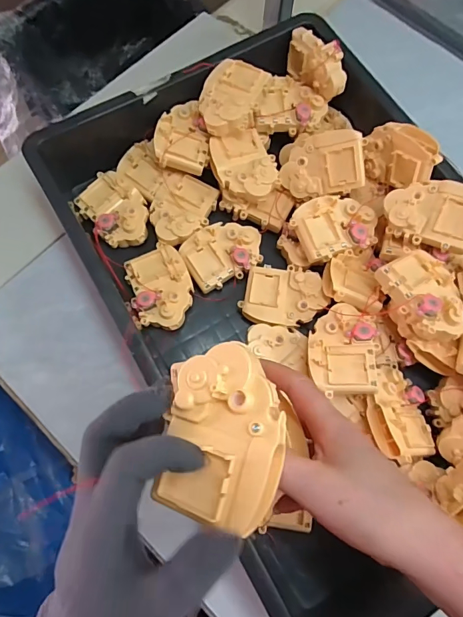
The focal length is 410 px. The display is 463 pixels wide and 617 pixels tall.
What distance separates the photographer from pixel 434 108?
0.63m

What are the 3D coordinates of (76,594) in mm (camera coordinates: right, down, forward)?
(-76, 140, 198)

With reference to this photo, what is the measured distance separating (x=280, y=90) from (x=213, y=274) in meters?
0.26

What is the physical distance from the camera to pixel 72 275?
50.1 cm

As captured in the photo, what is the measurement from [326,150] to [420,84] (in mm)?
314

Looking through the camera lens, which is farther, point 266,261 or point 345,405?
point 266,261

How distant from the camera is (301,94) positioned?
1.716 feet

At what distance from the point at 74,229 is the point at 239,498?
0.33 metres

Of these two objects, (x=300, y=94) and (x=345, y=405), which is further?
(x=300, y=94)

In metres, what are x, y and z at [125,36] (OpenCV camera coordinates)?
(-0.264, -0.679, 1.011)

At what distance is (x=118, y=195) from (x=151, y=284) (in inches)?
4.93

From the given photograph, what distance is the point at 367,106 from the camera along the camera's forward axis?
1.804ft

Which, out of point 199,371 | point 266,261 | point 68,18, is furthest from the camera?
point 68,18

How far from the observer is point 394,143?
0.46m

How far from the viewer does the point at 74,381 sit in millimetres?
471

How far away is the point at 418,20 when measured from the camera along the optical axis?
66.2 cm

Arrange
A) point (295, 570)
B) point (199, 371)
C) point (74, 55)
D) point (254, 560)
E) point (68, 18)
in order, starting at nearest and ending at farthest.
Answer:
point (199, 371) → point (254, 560) → point (295, 570) → point (68, 18) → point (74, 55)

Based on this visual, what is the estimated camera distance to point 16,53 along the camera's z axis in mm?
806

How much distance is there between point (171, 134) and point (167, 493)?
1.355 feet

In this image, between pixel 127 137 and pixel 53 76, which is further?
pixel 53 76

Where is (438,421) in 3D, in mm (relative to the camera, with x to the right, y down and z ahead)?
(226, 123, 444)

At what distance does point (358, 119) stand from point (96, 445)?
53.3 centimetres

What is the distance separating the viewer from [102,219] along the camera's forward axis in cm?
48.4
